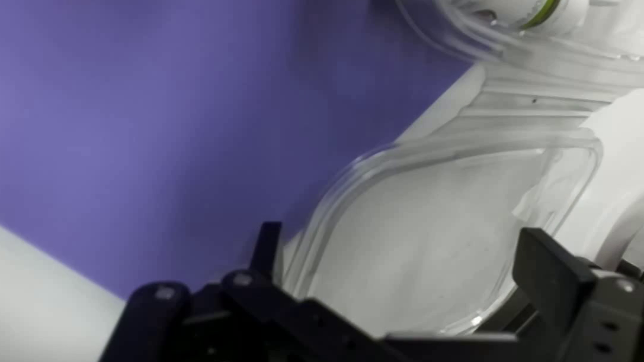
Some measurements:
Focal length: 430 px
1. Which of the folded-back lid at (413, 260) or the surface at (641, 251) is the shorter distance from the camera? Use a full sentence.
Checking the folded-back lid at (413, 260) against the surface at (641, 251), the one with less depth is the folded-back lid at (413, 260).
2. How much distance separates the camera from the surface at (208, 99)? (in inches) No need to be exact. Use a full sentence.
The distance between the camera and the surface at (208, 99) comes out to 6 in.
3. what is distance of the stiff hinge strip at (534, 107) to the camera
(in inches) No need to be exact. Use a full sentence.
The range from the camera to the stiff hinge strip at (534, 107) is 9 in.
